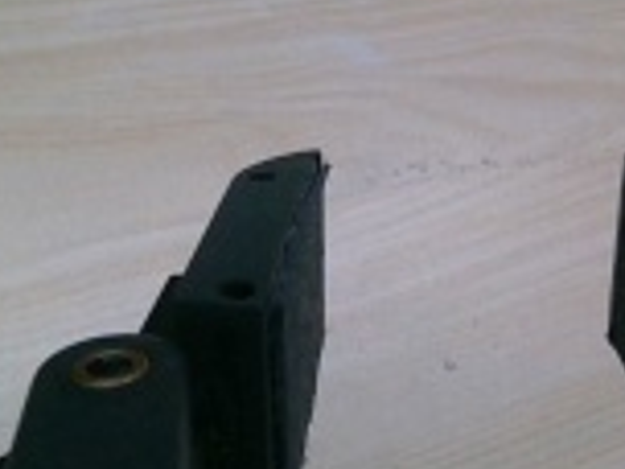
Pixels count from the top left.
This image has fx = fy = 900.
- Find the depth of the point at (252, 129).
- ~230 mm.
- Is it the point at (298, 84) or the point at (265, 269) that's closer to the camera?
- The point at (265, 269).
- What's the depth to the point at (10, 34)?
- ~235 mm.
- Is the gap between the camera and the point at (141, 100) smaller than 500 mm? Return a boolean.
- True
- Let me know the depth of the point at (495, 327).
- ~208 mm.
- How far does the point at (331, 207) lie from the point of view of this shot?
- ~221 mm.
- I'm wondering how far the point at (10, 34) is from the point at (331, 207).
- ~93 mm.
